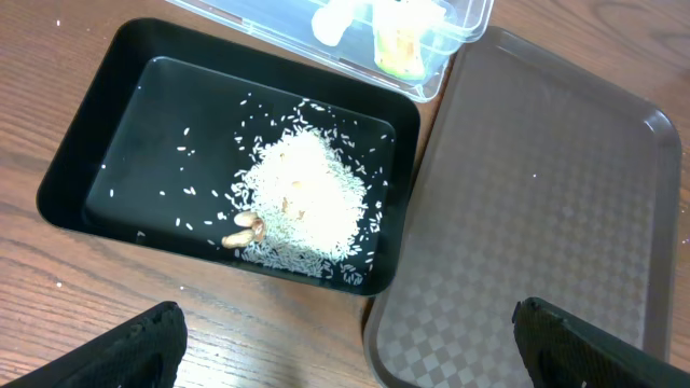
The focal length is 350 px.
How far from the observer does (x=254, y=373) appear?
0.283 m

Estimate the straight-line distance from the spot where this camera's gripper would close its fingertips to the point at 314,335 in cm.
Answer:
22.4

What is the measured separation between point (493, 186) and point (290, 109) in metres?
0.223

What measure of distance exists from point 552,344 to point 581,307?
343 mm

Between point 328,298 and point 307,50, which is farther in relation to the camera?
point 307,50

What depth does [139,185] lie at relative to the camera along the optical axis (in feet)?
0.973

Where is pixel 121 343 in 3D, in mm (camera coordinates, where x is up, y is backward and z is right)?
(-30, -70, -46)

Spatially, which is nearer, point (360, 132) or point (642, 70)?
point (360, 132)

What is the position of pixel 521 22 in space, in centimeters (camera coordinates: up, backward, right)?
(21.8, -43.8, 21.9)

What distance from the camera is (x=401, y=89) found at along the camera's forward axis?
1.205ft

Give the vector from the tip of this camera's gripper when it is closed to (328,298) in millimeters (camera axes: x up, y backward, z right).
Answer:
(-58, -214, -16)

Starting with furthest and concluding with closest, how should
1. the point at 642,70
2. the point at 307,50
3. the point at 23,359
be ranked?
the point at 642,70 > the point at 307,50 > the point at 23,359

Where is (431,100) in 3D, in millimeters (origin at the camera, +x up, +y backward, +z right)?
(102, -379, 91)

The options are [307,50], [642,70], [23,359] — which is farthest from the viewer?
[642,70]

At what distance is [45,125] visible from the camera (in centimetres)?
29.6

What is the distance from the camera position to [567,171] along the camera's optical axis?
39.2 centimetres

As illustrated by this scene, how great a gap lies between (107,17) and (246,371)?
1.146 ft

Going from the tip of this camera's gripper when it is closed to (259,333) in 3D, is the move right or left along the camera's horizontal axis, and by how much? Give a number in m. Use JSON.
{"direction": "left", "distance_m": 0.073}

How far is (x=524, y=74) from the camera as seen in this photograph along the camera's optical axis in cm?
41.5

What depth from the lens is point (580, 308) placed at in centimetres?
35.2

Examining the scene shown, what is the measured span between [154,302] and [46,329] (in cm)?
7.5

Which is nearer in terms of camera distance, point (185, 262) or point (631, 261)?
point (185, 262)

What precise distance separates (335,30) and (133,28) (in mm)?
175

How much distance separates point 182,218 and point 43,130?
140mm

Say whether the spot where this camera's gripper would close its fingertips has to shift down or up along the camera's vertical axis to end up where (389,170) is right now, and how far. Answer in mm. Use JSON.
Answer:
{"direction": "up", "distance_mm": 57}

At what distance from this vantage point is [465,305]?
329 millimetres

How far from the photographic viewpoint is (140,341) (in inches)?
2.98
